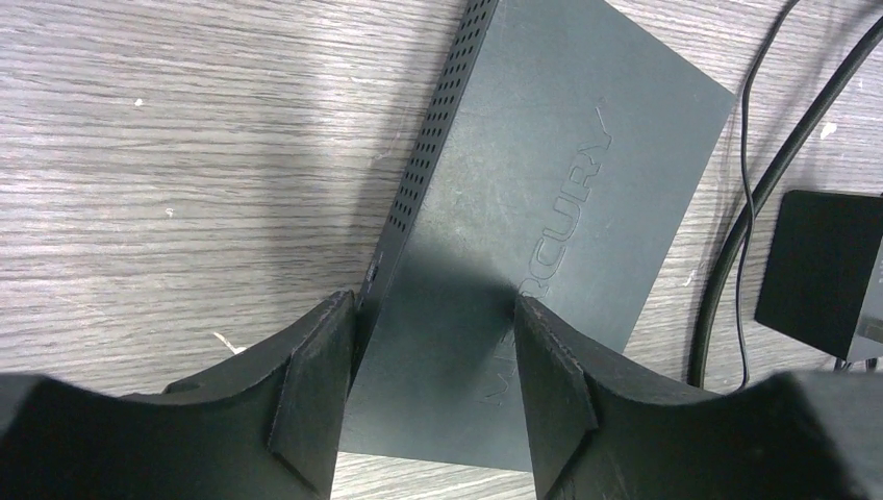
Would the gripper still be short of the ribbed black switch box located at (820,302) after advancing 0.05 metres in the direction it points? no
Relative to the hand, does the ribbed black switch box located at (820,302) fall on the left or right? right
